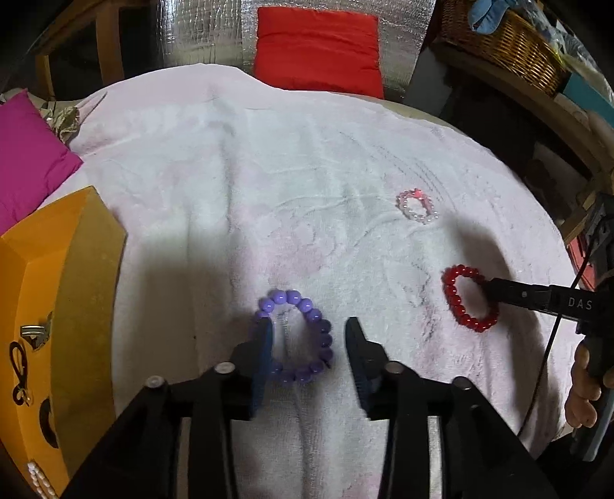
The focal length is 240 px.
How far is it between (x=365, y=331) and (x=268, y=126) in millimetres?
295

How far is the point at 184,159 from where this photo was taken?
0.783ft

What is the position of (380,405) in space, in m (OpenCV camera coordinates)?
(0.026, 0.050, 0.069)

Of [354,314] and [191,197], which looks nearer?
[354,314]

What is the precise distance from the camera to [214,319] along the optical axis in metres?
0.144

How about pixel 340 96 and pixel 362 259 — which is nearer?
pixel 362 259

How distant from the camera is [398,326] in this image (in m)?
0.152

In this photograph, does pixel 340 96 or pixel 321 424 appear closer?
pixel 321 424

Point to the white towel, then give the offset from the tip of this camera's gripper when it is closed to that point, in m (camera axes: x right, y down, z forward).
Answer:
(269,173), offset (-0.038, -0.127, 0.094)

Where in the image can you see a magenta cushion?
[27,161]

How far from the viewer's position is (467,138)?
1.349 ft

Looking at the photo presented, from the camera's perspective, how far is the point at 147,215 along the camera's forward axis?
185 mm

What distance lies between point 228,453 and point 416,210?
0.794ft

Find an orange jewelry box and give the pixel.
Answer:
(85,288)

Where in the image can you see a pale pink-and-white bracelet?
[403,204]

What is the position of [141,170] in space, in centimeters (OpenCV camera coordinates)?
(-20.8, -11.8, 22.5)

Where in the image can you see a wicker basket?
(507, 38)

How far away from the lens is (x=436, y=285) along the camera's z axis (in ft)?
0.563

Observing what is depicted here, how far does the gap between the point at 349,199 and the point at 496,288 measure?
16.2cm

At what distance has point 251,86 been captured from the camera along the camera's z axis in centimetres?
36.9

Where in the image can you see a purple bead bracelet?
(294, 298)

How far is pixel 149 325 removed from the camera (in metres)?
0.136

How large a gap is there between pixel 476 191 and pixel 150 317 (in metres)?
0.413
